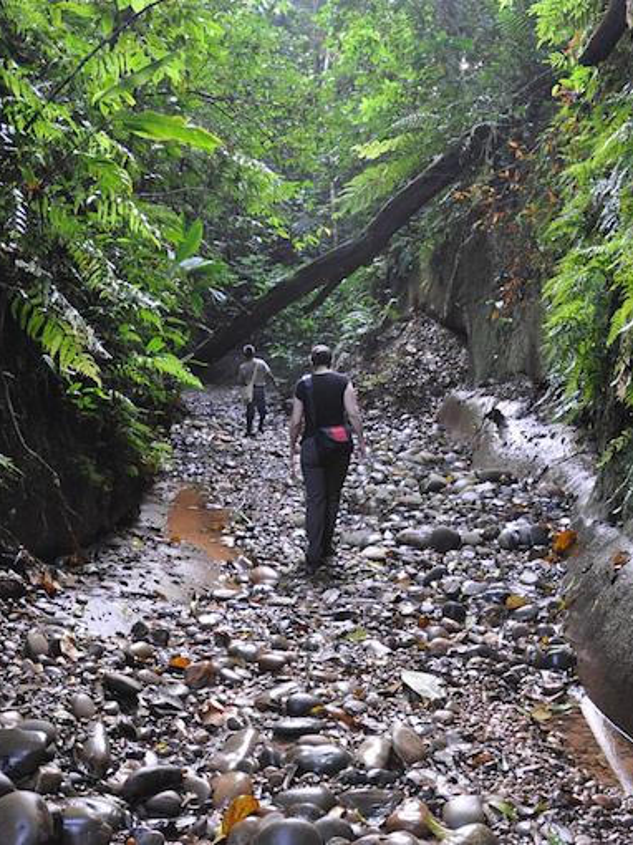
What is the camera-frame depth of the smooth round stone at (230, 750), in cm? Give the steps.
Edges: (254, 727), (215, 771)
True size across the line of sight ≈ 24.9 cm
Size in pixels = √((254 − 215)² + (771 − 727)²) = 59 px
Focal length ≈ 720 px
Depth = focal length × true size / size in pixels = 720 × 24.9 / 59 = 303.9 cm
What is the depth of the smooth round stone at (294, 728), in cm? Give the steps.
Edges: (272, 728), (322, 728)
True size across the line of sight ≈ 23.2 cm
Size in pixels = 322 − 272 = 50 px
Depth = focal length × true size / size in pixels = 720 × 23.2 / 50 = 334.1 cm
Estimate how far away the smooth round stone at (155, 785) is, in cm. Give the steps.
Edges: (120, 792), (183, 770)
True size across the line of sight ≈ 24.7 cm
Size in pixels = √((183 − 120)² + (792 − 770)²) = 67 px
Depth = focal length × true size / size in pixels = 720 × 24.7 / 67 = 265.4 cm
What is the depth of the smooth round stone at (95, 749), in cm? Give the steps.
Edges: (91, 723), (102, 777)
True size across the line of sight ≈ 21.2 cm
Size in pixels = √((102 − 91)² + (777 − 723)²) = 55 px
Depth = focal length × true size / size in pixels = 720 × 21.2 / 55 = 277.5 cm
